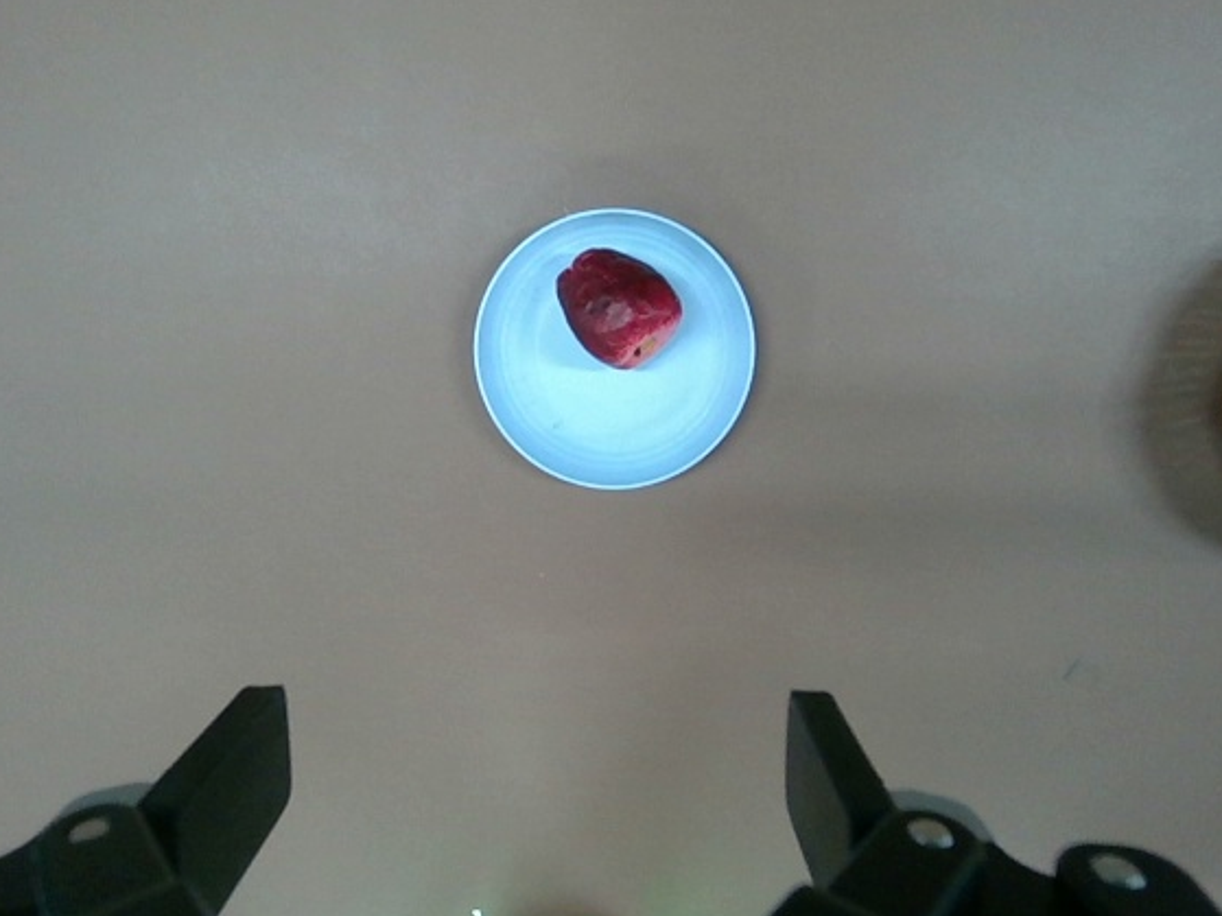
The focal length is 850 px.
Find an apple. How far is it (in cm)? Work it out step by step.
Pixel: (619, 302)
Edges: (572, 262), (660, 350)
Span in the image = √((660 - 572)² + (350 - 262)²) = 124 px
Real span ≈ 8.3 cm
Depth = focal length · real span / span in the image = 850 · 8.3 / 124 = 56.9 cm
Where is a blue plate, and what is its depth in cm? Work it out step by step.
Pixel: (595, 423)
Edges: (475, 348), (755, 348)
Span in the image = 755 - 475 = 280 px
Real span ≈ 20.0 cm
Depth = focal length · real span / span in the image = 850 · 20.0 / 280 = 60.7 cm
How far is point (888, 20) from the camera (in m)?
0.575
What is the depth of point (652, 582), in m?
0.653
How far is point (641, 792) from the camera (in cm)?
68.4
